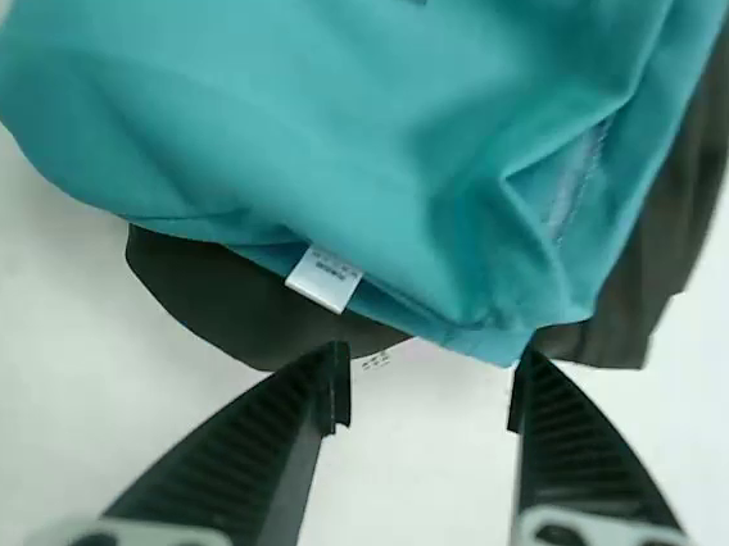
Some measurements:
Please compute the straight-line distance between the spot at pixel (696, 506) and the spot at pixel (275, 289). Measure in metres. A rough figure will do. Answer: 0.22 metres
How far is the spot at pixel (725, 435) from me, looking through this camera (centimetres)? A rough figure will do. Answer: 25 centimetres
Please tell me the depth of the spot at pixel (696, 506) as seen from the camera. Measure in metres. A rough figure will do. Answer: 0.25 metres
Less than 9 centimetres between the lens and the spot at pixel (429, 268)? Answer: No
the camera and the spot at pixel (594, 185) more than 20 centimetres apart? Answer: No
